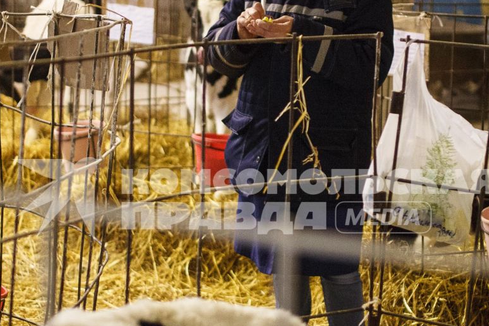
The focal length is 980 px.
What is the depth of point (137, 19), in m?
6.125
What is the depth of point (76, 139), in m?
5.953
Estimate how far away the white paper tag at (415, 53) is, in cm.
415.6
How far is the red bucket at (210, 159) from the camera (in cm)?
548.0
